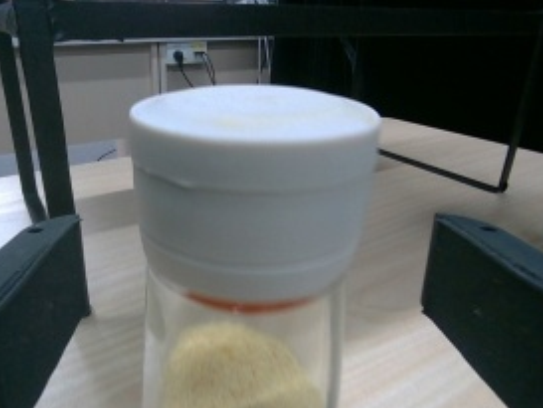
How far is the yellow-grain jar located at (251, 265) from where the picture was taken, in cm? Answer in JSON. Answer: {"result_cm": 8.4}
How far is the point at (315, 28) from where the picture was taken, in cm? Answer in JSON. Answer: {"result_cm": 23.7}
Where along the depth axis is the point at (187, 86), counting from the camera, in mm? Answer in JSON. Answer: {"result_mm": 1495}
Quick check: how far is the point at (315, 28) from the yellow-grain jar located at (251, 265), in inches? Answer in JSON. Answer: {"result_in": 7.4}
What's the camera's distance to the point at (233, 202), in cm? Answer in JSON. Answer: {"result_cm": 7.9}
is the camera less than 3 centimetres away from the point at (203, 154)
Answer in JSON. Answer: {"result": false}
